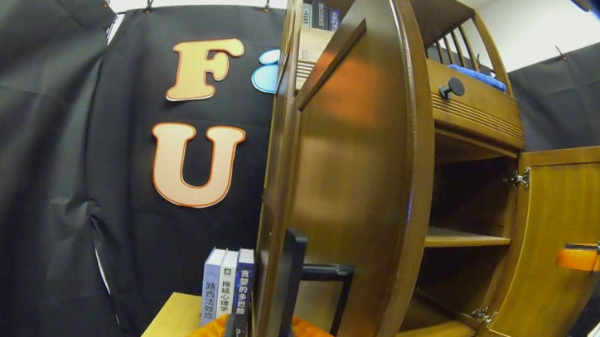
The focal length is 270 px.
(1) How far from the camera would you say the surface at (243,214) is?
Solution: Roughly 16.1 in.
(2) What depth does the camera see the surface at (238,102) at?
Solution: It's about 16.5 in away.
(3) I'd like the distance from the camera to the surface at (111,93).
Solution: Around 14.6 in.
